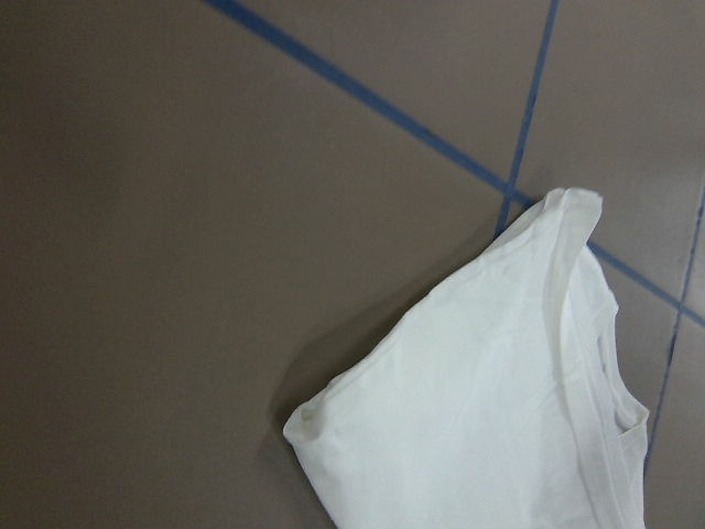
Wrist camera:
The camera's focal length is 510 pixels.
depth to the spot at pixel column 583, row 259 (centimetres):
46
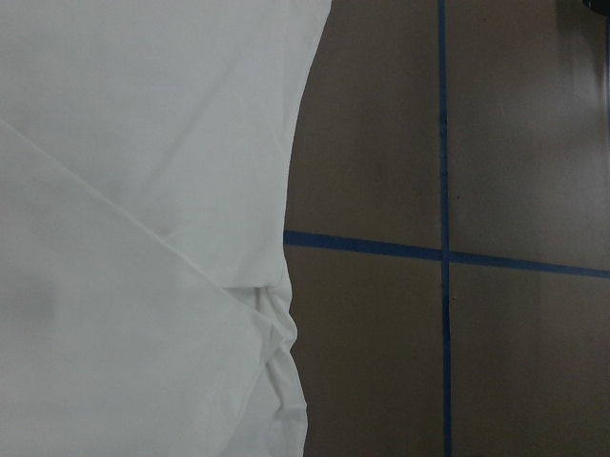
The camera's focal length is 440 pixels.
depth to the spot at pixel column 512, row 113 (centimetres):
50
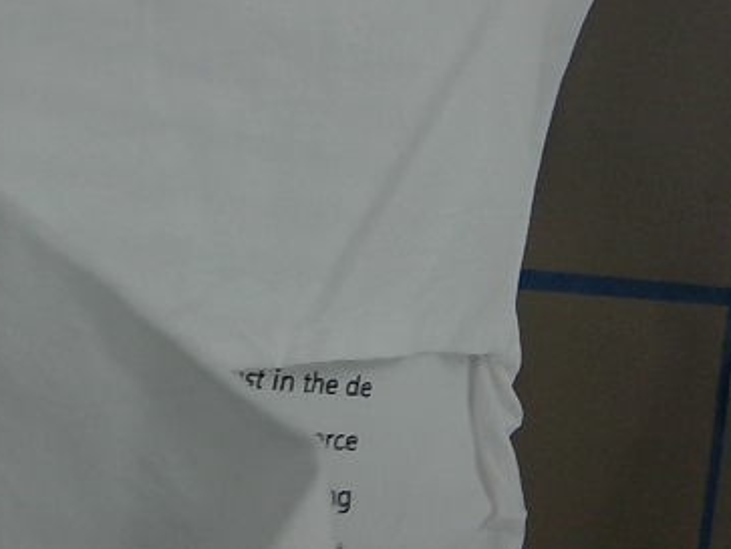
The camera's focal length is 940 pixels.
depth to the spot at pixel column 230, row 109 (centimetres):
36
